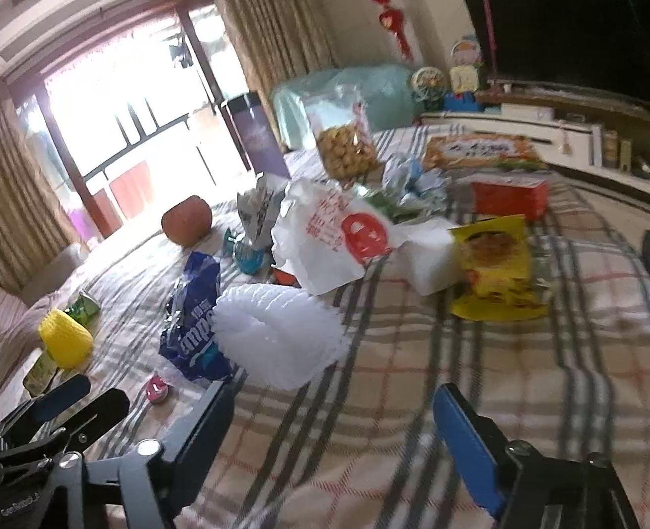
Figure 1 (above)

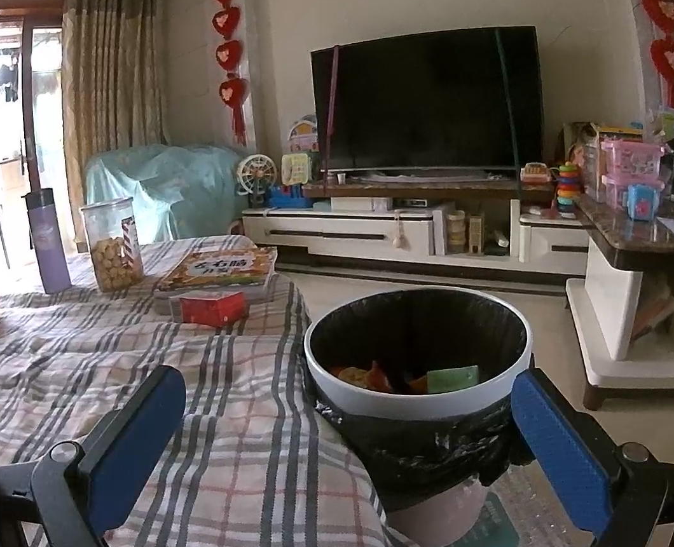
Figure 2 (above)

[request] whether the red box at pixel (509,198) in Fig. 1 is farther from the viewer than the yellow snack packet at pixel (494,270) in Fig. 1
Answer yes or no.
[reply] yes
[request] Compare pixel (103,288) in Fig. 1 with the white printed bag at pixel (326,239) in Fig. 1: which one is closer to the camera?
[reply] The white printed bag at pixel (326,239) in Fig. 1, I think.
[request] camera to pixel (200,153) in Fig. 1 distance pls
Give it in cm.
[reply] 316.5 cm from the camera.
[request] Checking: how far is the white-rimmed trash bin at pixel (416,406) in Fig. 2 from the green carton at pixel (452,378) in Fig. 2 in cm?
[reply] approx 8.9 cm
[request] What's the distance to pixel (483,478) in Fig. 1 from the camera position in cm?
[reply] Close to 5.9 cm.
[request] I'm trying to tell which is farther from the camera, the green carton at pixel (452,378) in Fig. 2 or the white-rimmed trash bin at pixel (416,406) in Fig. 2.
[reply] The more distant is the green carton.
